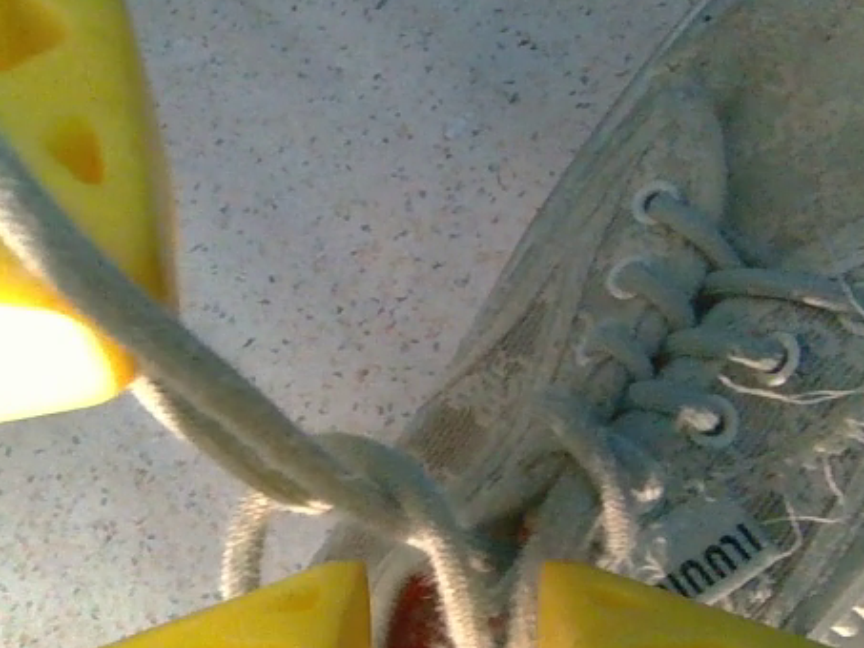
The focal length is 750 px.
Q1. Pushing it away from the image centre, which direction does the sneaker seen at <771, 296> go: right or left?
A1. right

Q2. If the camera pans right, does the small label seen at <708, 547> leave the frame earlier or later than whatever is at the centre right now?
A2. later

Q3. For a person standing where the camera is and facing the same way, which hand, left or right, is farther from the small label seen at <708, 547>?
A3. left

